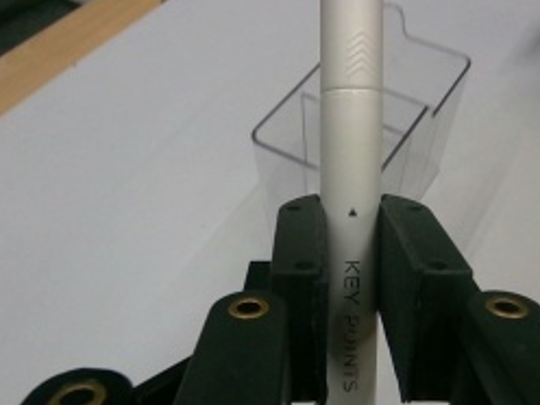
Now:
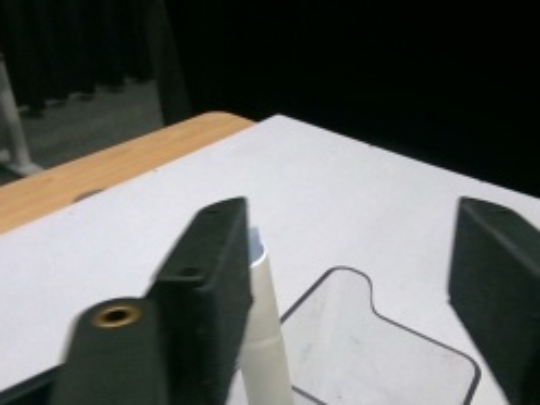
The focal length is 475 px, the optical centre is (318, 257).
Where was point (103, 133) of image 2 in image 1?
out of view
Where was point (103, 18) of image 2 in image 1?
out of view
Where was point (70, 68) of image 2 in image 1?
out of view
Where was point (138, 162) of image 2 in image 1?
out of view
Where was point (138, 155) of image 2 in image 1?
out of view
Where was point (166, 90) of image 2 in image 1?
out of view
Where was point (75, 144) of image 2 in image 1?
out of view
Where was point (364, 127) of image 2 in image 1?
out of view
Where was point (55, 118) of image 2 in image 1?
out of view
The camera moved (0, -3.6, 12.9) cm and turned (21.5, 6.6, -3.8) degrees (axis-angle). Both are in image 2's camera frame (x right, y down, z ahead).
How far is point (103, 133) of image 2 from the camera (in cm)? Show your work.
Same point in image 1: out of view, so can't triangulate
Depth by eye: about 212.7 cm
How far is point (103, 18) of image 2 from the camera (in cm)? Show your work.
Same point in image 1: out of view, so can't triangulate
Depth by eye: about 234.0 cm
